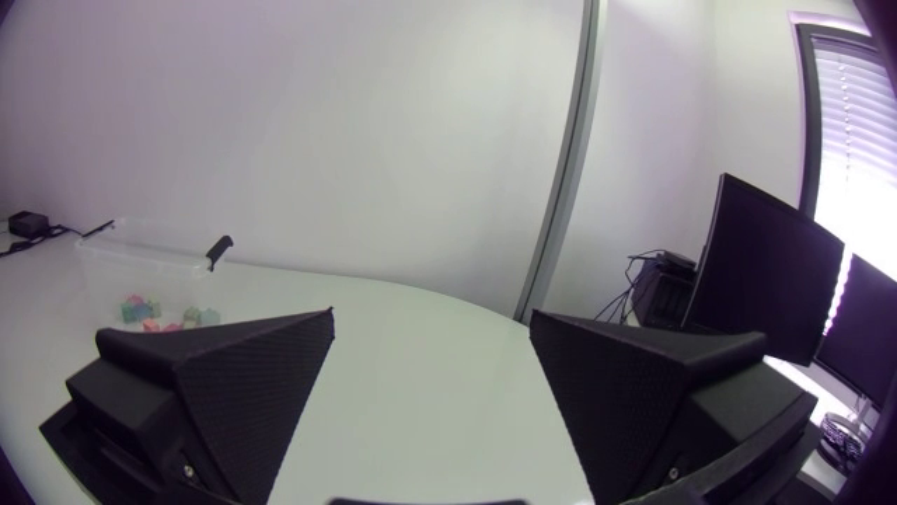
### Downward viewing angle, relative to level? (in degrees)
16

